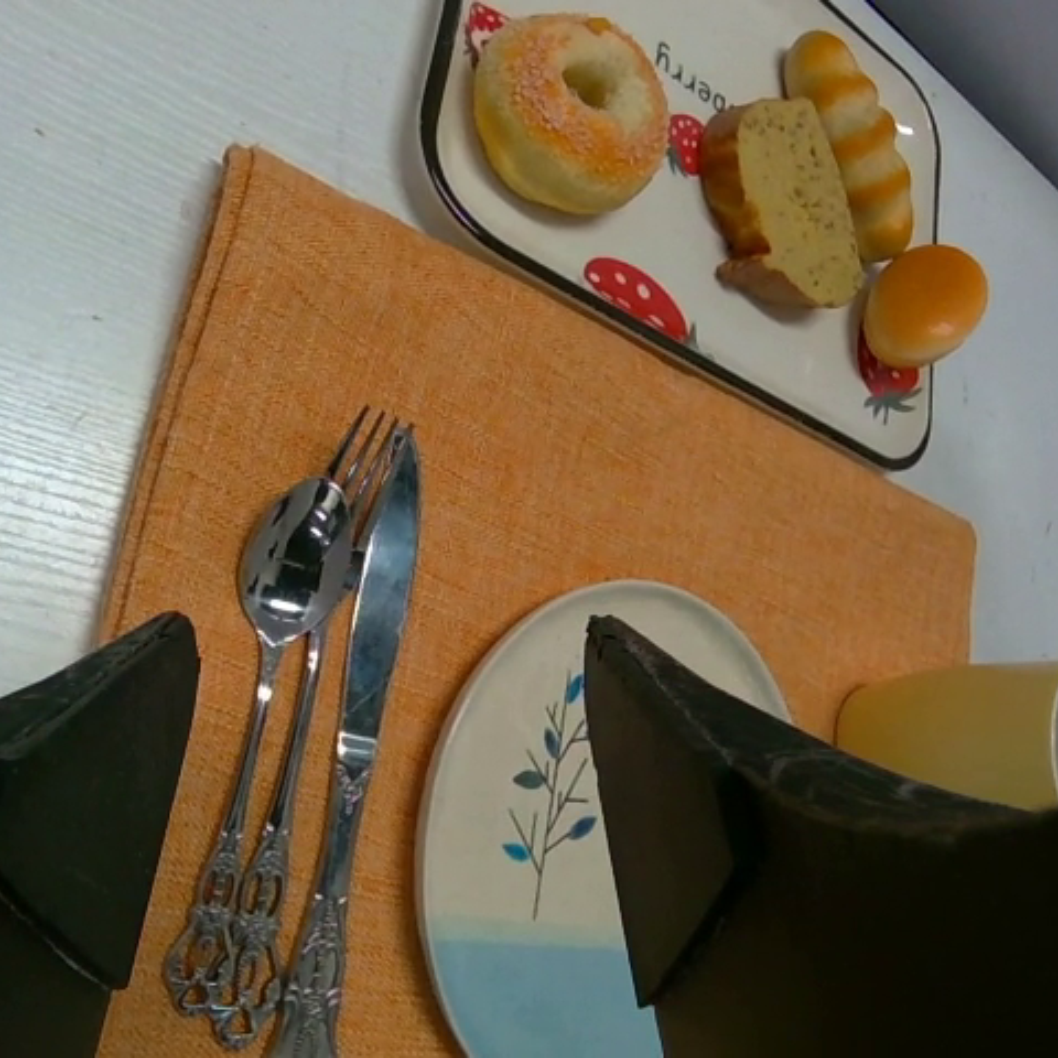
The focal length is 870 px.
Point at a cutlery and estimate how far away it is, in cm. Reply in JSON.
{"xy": [294, 567], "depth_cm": 26.9}
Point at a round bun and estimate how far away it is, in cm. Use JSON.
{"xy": [569, 93], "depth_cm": 34.1}
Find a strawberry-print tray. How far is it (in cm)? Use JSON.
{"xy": [638, 265], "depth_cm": 40.4}
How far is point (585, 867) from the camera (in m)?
0.33
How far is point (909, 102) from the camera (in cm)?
53.7
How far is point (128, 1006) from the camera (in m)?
0.25
